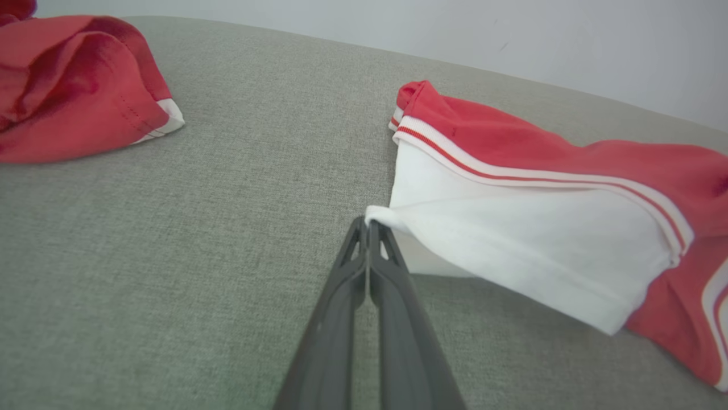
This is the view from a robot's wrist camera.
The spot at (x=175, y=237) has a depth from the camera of 13 cm.
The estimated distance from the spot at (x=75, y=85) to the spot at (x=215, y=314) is 15 cm.
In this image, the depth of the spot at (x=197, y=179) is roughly 15 cm.
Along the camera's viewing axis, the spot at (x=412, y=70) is 29 cm out.
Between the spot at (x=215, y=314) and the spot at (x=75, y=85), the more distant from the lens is the spot at (x=75, y=85).
